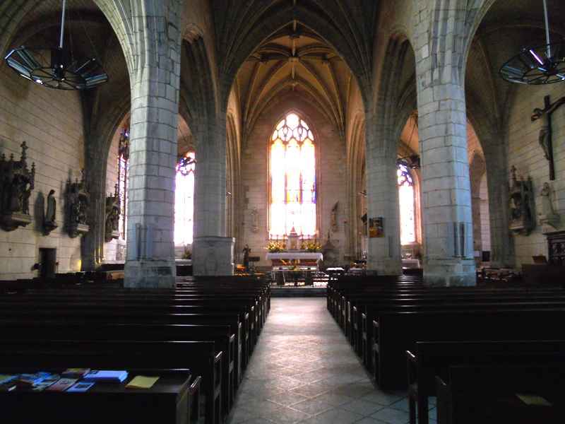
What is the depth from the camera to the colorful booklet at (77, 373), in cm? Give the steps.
Opposite edges: (61, 373), (87, 373)
Actual span across the line of sight ≈ 14.8 cm
Span in the image = 87 - 61 = 26 px
Focal length ≈ 400 px
Depth = focal length · actual span / span in the image = 400 · 14.8 / 26 = 227.7 cm
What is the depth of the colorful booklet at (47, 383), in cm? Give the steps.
Opposite edges: (31, 390), (59, 375)
Actual span across the line of sight ≈ 16.6 cm
Span in the image = √((59 - 31)² + (390 - 375)²) = 32 px
Depth = focal length · actual span / span in the image = 400 · 16.6 / 32 = 207.5 cm
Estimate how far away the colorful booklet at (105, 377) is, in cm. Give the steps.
Opposite edges: (84, 375), (127, 377)
Actual span across the line of sight ≈ 23.3 cm
Span in the image = √((127 - 84)² + (377 - 375)²) = 43 px
Depth = focal length · actual span / span in the image = 400 · 23.3 / 43 = 216.7 cm
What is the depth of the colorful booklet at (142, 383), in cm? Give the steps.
Opposite edges: (125, 386), (159, 377)
Actual span across the line of sight ≈ 18.1 cm
Span in the image = √((159 - 125)² + (386 - 377)²) = 35 px
Depth = focal length · actual span / span in the image = 400 · 18.1 / 35 = 206.9 cm
